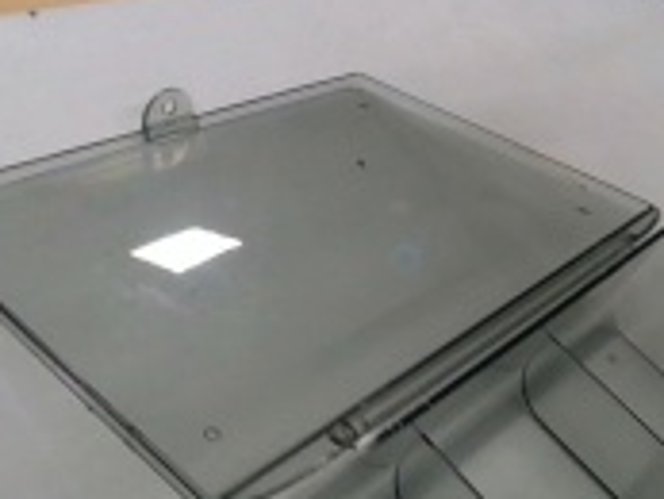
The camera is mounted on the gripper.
The lid at pixel (282,259) is how far from the camera? Give it in cm. Format: JSON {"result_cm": 24.9}
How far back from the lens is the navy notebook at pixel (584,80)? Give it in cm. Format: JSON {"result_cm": null}
